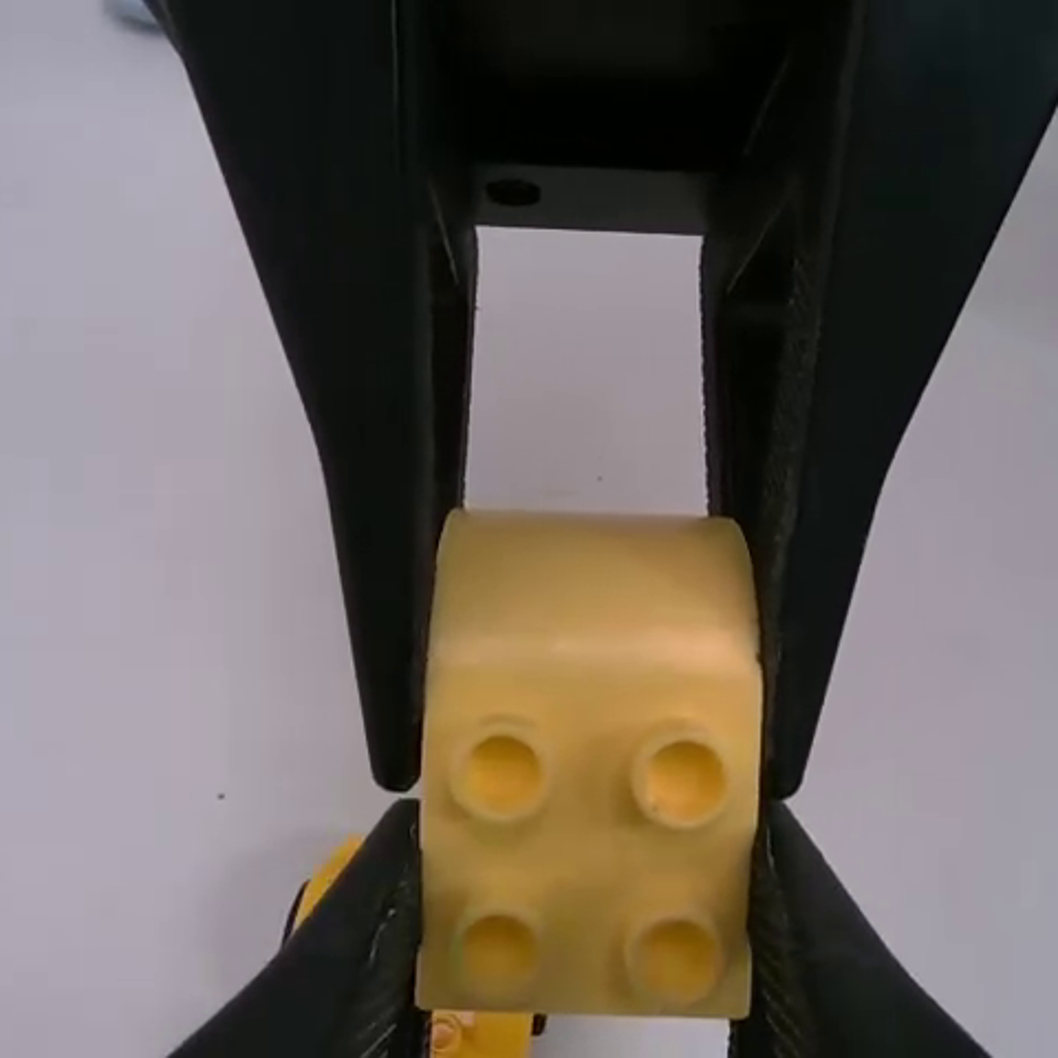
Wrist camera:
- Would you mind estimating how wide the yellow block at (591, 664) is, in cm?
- 3.2 centimeters
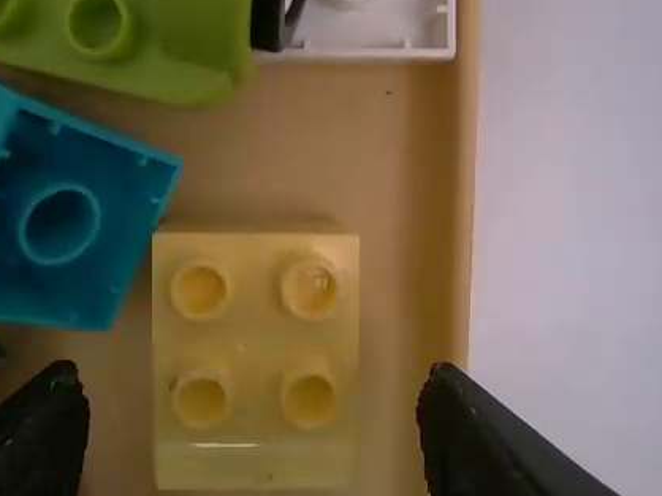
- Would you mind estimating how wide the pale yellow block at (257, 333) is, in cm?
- 3.2 centimeters
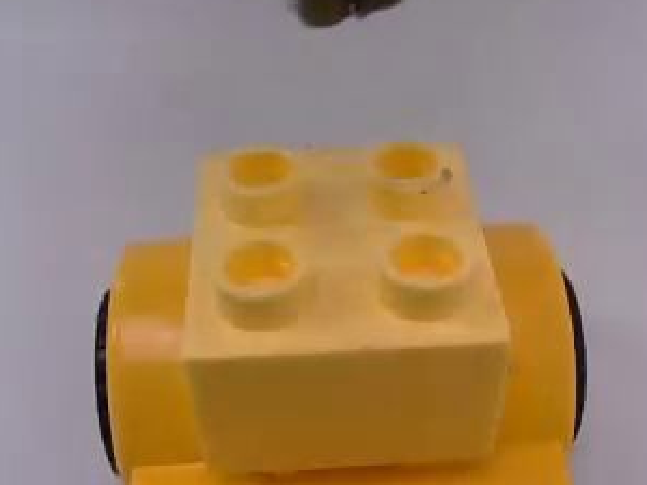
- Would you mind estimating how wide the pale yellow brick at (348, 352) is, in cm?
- 3.3 centimeters
